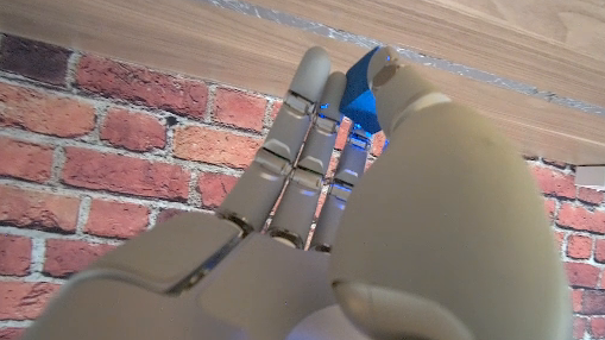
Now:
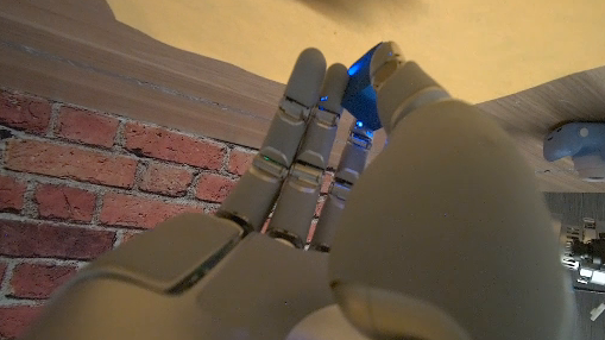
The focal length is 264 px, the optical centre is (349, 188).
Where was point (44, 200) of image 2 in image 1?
[206, 189]
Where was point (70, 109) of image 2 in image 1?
[224, 91]
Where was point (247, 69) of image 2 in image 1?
out of view
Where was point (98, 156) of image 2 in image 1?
[249, 141]
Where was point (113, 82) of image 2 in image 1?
[292, 40]
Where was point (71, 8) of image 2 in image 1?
out of view
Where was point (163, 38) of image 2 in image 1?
out of view
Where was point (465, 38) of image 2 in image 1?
out of view
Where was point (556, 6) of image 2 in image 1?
out of view
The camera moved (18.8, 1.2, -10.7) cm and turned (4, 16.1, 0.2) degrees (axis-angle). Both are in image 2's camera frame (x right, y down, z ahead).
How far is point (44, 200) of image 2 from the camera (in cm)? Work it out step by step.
In image 1: (206, 189)
Lens distortion: small
Corrected for the turn = (206, 189) rotated by (-4, -16.1, -0.2) degrees = (88, 211)
Disparity in x = 88 - 44 = 44 px
Pixels from centre = 88 - 349 = -261 px
Depth = (focal length * move right - pixels from centre * move ahead) / disparity = (264 * 18.8 - (-261) * (-10.7)) / 44 = (4963.2 - 2792.7) / 44 = 2170.5 / 44 = 49.3 cm
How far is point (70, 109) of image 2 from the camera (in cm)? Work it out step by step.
In image 1: (224, 91)
Lens distortion: small, but non-square pixels can throw off triangulation
Depth by eye ≈ 50.3 cm
